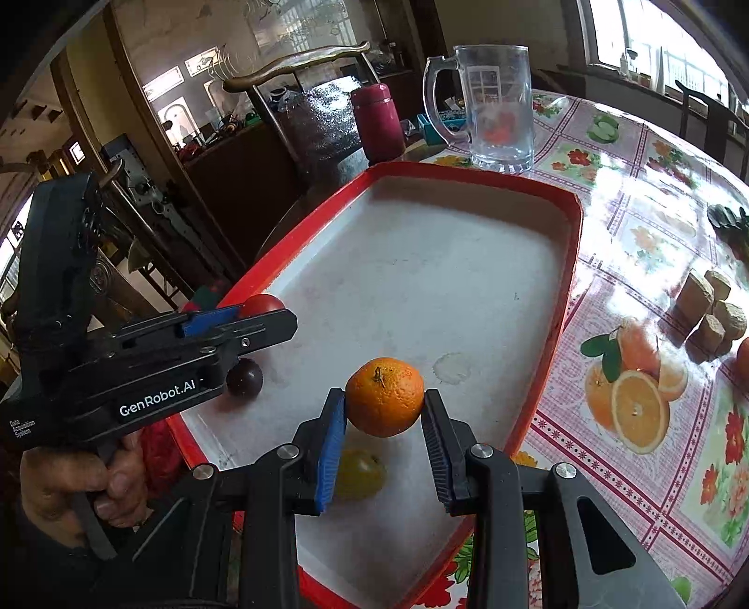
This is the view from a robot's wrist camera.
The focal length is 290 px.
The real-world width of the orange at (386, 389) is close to 0.031 m.
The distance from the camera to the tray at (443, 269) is 0.198 m.
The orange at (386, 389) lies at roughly 0.107 m from the camera.
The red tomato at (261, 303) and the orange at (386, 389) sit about 0.101 m from each other.
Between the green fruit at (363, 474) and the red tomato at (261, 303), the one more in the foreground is the green fruit.
